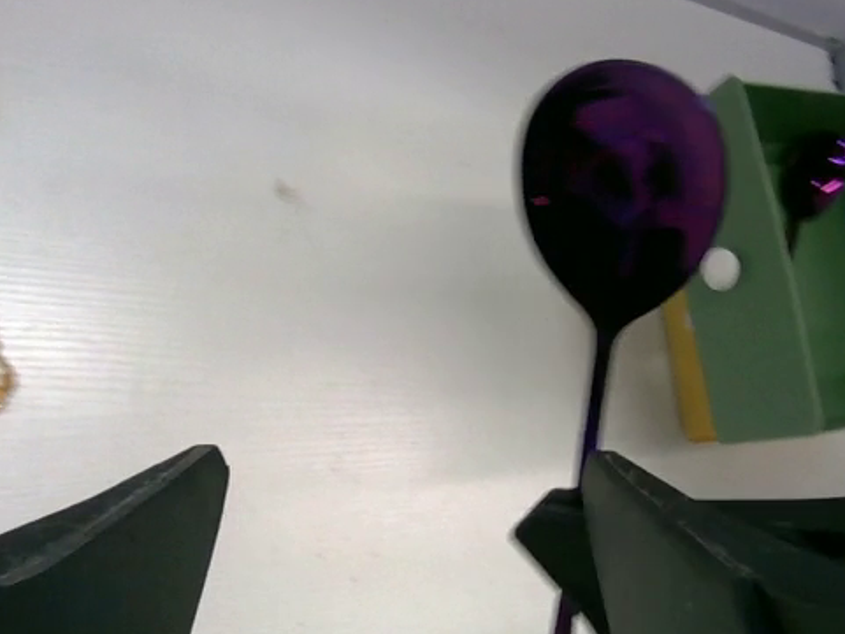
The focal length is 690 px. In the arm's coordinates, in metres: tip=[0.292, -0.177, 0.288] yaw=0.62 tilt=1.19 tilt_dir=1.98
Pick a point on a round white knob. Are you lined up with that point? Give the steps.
Round white knob: at (726, 264)
Spot straight below the gripper: (197, 522)
Offset right in the picture ≈ 0.223 m
Offset up in the picture ≈ 0.128 m
Picture right, in the arm's axes = (cos(yaw), sin(yaw)) = (cos(0.62), sin(0.62)) = (0.814, 0.581)
Picture up, in the arm's axes = (-sin(yaw), cos(yaw)) = (-0.581, 0.814)
Move = offset right * picture right + offset up * picture up = 0.223 * (0.814, 0.581) + 0.128 * (-0.581, 0.814) = (0.107, 0.234) m
Target = tip + move = (0.292, -0.177) + (0.107, 0.234) = (0.399, 0.057) m
Length of the move = sqrt(0.107^2 + 0.234^2) = 0.257 m
Lined up (within 0.02 m)? 0.257 >= 0.02, so no
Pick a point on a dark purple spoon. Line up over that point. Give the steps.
Dark purple spoon: at (816, 176)
Spot straight below the gripper: (197, 522)
Offset right in the picture ≈ 0.312 m
Offset up in the picture ≈ 0.205 m
Picture right, in the arm's axes = (cos(yaw), sin(yaw)) = (cos(0.62), sin(0.62)) = (0.814, 0.581)
Picture up, in the arm's axes = (-sin(yaw), cos(yaw)) = (-0.581, 0.814)
Move = offset right * picture right + offset up * picture up = 0.312 * (0.814, 0.581) + 0.205 * (-0.581, 0.814) = (0.135, 0.348) m
Target = tip + move = (0.292, -0.177) + (0.135, 0.348) = (0.427, 0.171) m
Length of the move = sqrt(0.135^2 + 0.348^2) = 0.373 m
Lined up before moving (within 0.02 m)? 0.373 >= 0.02, so no
